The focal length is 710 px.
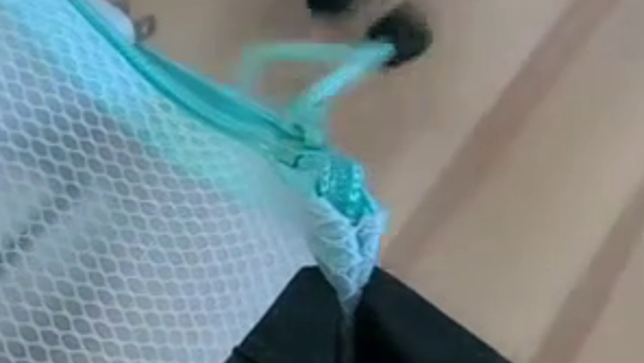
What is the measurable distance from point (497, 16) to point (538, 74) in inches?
0.90

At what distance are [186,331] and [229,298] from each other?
0.48 inches

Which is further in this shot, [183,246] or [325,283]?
[183,246]

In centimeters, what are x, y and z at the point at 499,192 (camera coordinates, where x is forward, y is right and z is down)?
(19.4, 4.8, 0.3)

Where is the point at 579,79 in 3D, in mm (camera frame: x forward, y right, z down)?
(208, 74, -30)

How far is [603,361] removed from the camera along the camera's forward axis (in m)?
0.177

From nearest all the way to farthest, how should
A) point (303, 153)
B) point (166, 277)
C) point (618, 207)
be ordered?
1. point (303, 153)
2. point (166, 277)
3. point (618, 207)

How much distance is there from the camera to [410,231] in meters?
0.189

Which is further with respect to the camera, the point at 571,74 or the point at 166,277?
the point at 571,74

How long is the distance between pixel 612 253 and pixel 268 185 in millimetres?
95

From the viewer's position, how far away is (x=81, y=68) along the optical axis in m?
0.163

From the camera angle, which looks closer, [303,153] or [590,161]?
[303,153]

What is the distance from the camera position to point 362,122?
0.201 metres

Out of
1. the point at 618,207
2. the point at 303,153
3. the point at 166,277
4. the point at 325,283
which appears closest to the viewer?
the point at 325,283

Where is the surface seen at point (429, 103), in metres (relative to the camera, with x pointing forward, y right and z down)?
(0.204, 0.030, -0.022)

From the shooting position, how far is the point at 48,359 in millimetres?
153

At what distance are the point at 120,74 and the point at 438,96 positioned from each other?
3.56 inches

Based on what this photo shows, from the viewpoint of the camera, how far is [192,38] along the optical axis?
0.211 meters

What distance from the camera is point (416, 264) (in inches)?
7.28

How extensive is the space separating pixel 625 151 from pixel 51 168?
15.2 centimetres

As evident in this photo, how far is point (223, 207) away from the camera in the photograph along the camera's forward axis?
165mm

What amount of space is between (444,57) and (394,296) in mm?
132

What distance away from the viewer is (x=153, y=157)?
164 millimetres
